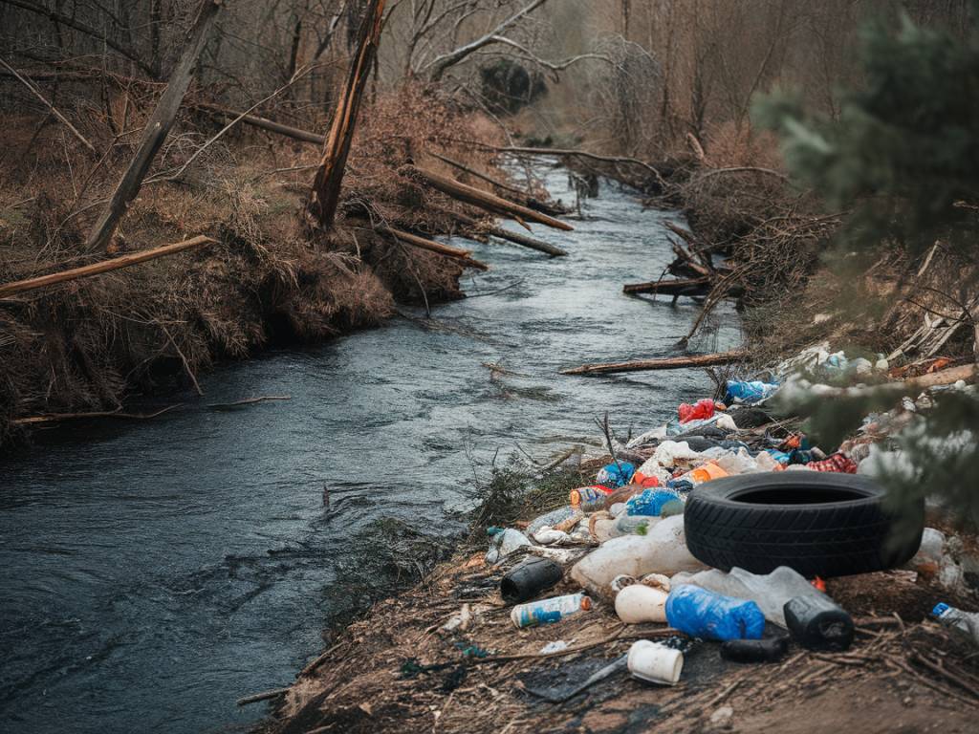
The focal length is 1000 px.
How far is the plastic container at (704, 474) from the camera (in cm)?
560.2
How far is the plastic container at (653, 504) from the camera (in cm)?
519.5
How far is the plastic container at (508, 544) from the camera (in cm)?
556.2
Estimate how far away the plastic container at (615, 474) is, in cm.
646.9
